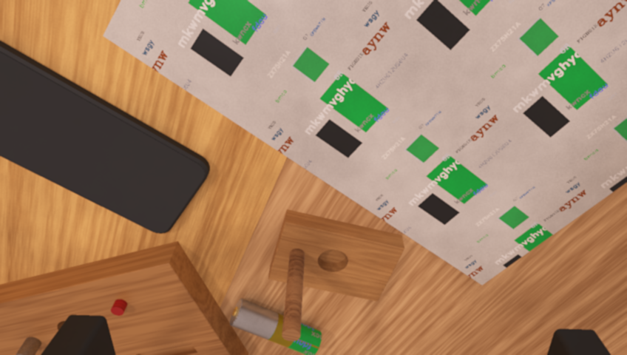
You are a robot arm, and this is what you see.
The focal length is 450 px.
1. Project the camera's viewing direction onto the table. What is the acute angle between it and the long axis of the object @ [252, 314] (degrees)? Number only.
61
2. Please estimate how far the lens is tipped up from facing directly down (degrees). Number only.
33
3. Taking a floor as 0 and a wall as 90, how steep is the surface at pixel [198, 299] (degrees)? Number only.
89
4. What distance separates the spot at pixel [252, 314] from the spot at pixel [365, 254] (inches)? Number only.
4
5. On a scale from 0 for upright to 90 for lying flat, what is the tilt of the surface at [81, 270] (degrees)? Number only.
0
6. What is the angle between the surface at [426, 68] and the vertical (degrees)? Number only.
90
